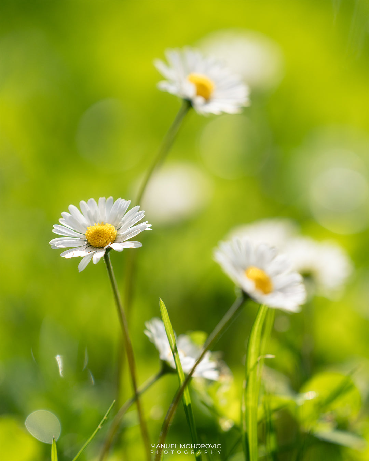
Input: how wide would u say the green leaf at (328, 399) is
Output: 1.8 cm
Input: Depth estimate for the green leaf at (328, 399), please.
Output: 17.2 cm
Input: What does the white daisy at (98, 229) measure lengthwise?
Output: 2.2 cm
Input: Give me the depth of the yellow pollen disc at (100, 234).
Output: 13.8 cm
